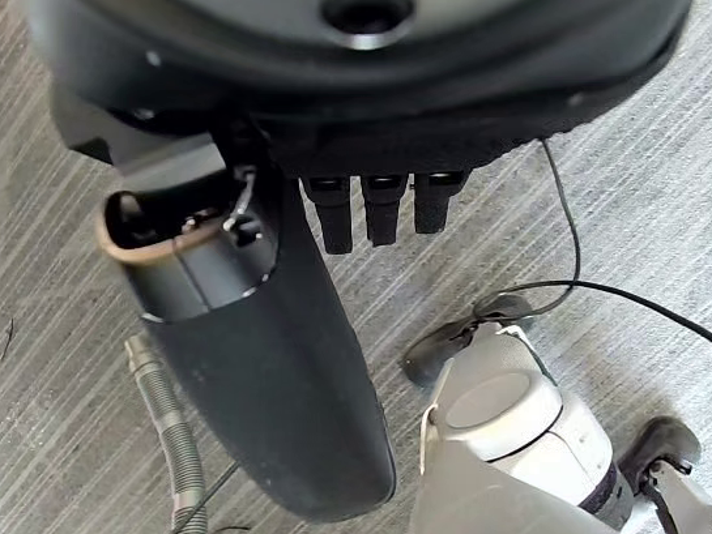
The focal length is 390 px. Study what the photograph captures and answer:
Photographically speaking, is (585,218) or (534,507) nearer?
(534,507)

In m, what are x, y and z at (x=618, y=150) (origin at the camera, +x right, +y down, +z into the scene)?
(0.360, -0.159, 0.570)

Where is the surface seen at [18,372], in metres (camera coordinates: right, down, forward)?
(-0.675, 0.212, 0.743)

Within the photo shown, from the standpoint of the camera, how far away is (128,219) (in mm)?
67

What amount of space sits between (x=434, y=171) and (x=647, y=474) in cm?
65.4

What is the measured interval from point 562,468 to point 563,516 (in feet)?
0.302

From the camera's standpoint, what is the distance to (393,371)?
2.044 ft

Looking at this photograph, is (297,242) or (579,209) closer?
(297,242)

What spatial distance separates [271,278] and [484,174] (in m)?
0.576

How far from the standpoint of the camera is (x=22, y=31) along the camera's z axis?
729mm

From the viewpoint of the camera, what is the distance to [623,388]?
0.578m

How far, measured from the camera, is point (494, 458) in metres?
0.232

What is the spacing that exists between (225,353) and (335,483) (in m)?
0.051

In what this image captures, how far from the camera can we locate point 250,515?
67.0 cm

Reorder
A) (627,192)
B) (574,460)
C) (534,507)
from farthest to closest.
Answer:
(627,192) > (574,460) > (534,507)

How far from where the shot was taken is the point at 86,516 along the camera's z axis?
2.375 ft

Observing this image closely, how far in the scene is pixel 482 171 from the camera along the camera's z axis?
1.946ft

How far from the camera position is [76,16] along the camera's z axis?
0.143ft

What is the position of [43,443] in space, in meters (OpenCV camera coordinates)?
(-0.621, 0.351, 0.737)

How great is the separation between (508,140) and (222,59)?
0.151 feet

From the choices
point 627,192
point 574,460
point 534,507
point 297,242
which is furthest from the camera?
point 627,192

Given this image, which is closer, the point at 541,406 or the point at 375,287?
the point at 541,406

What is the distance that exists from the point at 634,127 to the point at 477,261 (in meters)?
0.272
